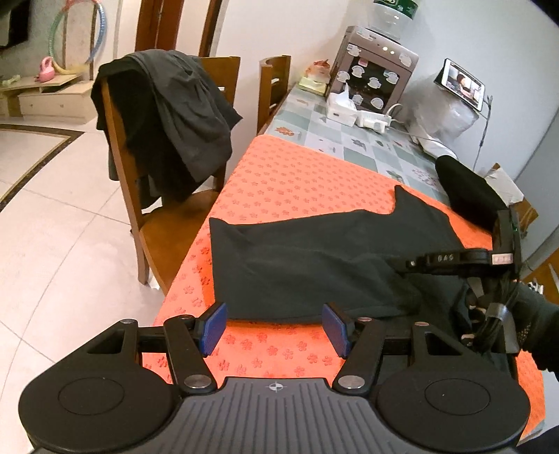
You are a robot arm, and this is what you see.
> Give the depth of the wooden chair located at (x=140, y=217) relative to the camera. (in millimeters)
I'd estimate 710 mm.
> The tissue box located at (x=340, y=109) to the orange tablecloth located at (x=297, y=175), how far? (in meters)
The distance is about 0.426 m.
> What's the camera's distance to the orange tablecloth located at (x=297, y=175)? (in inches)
Roughly 18.9 in.
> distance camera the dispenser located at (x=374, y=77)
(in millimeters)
Roughly 784 mm.
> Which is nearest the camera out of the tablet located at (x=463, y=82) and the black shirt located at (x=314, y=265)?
Should be the black shirt.
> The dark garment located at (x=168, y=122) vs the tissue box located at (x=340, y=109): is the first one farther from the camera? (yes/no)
no
